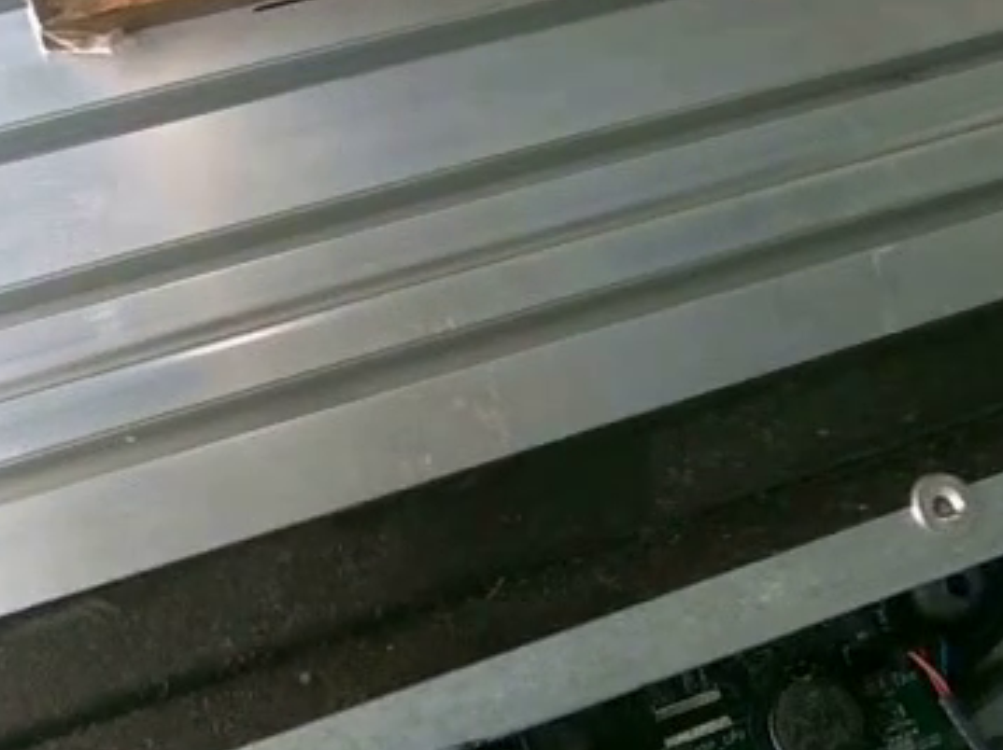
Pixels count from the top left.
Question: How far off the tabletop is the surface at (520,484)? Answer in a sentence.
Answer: The surface at (520,484) is 17.3 centimeters above the tabletop.

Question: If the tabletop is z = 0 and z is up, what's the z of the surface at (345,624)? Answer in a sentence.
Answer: Relative to the tabletop, the height of the surface at (345,624) is 17.3 centimeters.

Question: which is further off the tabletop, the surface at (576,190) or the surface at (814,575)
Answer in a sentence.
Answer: The one that's higher is the surface at (814,575).

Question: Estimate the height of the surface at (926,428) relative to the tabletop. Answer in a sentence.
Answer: The surface at (926,428) is 17.3 centimeters above the tabletop.

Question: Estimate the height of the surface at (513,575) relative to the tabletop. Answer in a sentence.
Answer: Relative to the tabletop, the height of the surface at (513,575) is 17.2 centimeters.

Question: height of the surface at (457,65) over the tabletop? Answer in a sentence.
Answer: Relative to the tabletop, the height of the surface at (457,65) is 0.0 centimeters.

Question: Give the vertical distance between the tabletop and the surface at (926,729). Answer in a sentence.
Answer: Relative to the tabletop, the height of the surface at (926,729) is 2.2 centimeters.

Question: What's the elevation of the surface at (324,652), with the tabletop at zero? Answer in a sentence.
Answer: The surface at (324,652) is 17.2 centimeters above the tabletop.

